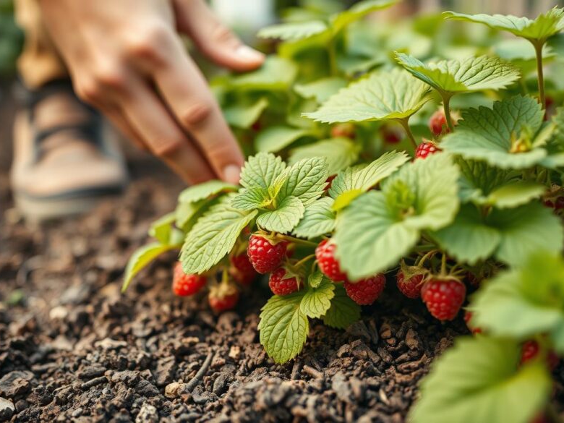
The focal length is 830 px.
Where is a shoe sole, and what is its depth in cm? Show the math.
Pixel: (61, 204)
Endpoints: (20, 210), (121, 192)
Size in pixels = sqrt((121 - 20)^2 + (210 - 192)^2) = 103 px
Real size: about 9.4 cm
Distance from the camera = focal length * real size / size in pixels = 830 * 9.4 / 103 = 75.7 cm
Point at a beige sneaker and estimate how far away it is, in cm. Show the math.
Pixel: (63, 155)
Endpoints: (56, 82), (69, 215)
Size in pixels = sqrt((69 - 56)^2 + (215 - 82)^2) = 134 px
Real size: about 12.9 cm
Distance from the camera = focal length * real size / size in pixels = 830 * 12.9 / 134 = 79.9 cm
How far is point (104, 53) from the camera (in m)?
0.58
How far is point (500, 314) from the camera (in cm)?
37.1
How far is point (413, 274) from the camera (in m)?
0.45
